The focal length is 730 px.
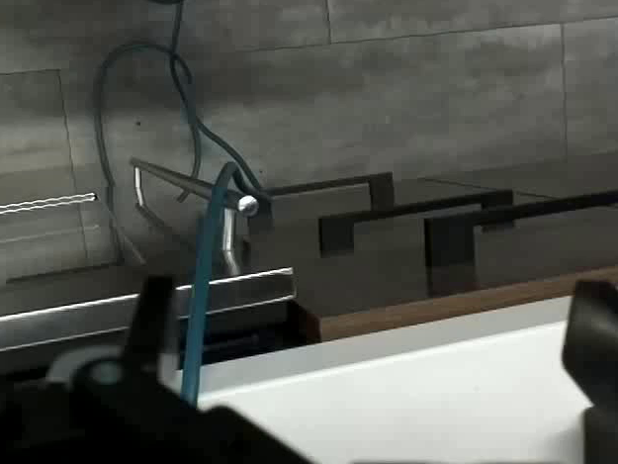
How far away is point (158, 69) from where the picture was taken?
117.5 cm

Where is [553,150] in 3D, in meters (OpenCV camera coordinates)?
(0.458, -0.154, 1.434)

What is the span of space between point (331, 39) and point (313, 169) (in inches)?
8.88

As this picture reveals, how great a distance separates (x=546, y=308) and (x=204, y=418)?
382 millimetres

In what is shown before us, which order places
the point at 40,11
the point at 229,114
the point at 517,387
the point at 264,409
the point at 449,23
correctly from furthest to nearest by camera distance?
1. the point at 449,23
2. the point at 229,114
3. the point at 40,11
4. the point at 517,387
5. the point at 264,409

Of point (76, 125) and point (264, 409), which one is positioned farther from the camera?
point (76, 125)

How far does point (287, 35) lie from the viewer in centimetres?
123.2

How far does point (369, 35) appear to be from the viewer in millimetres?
1278

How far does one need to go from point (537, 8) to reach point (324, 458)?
119.5cm

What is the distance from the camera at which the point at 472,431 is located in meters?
0.409

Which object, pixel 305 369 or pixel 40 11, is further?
pixel 40 11

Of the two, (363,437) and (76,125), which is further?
(76,125)

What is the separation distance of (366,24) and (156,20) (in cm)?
36.3

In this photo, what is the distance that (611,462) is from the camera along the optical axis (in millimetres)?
407

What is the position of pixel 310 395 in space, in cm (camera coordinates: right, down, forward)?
(0.0, 8.4, 37.5)

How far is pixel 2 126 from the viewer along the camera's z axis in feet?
3.648

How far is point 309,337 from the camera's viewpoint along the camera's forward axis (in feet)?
1.417

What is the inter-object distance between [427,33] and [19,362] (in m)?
1.047

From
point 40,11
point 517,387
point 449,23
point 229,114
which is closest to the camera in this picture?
point 517,387

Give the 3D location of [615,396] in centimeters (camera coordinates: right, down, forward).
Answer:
(5.8, 3.2, 14.7)

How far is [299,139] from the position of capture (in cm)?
126.3

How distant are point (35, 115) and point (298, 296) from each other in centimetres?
81.7

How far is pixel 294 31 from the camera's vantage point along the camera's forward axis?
1234 mm
